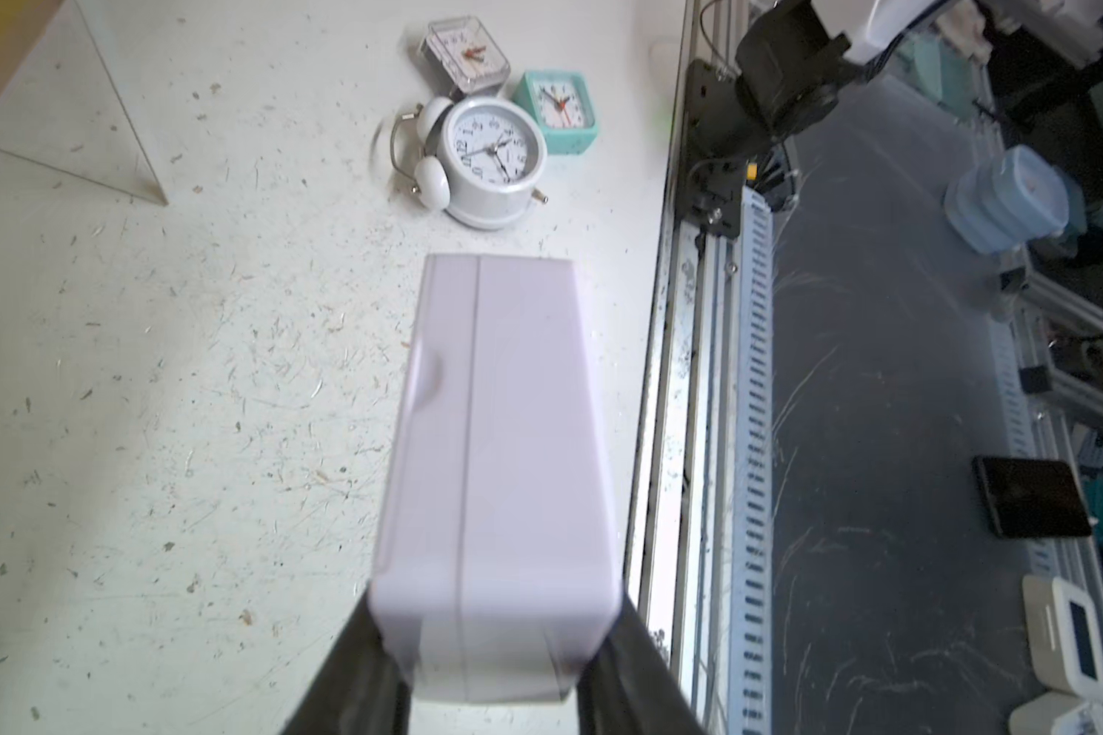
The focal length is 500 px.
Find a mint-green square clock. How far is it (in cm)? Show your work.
Location: (552, 95)
Edges: (536, 71), (587, 147)
Span in the image = √((587 − 536)² + (147 − 71)²) = 92 px
Physical span ≈ 7.6 cm
Distance = focal length × physical span ÷ span in the image = 500 × 7.6 ÷ 92 = 41.3 cm
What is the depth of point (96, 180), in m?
0.302
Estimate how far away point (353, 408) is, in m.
0.315
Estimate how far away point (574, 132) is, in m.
0.414
